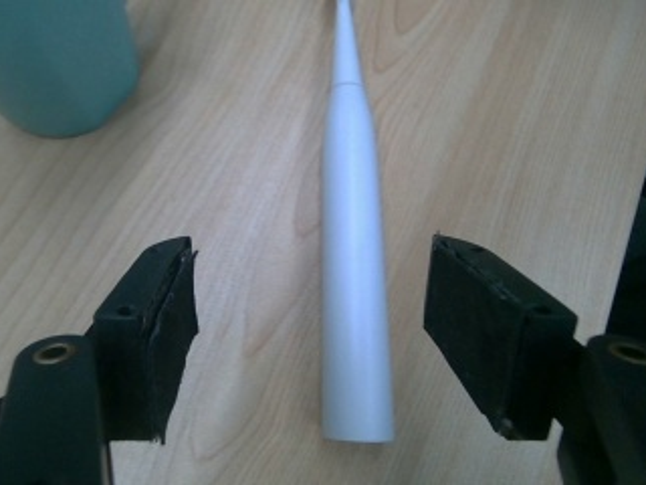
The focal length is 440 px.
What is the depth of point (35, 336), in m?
0.179
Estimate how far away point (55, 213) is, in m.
0.196
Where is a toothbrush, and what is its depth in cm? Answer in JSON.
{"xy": [354, 366], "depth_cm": 15.4}
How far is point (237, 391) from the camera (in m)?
0.172
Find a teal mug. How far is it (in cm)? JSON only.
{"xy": [39, 55], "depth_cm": 15.9}
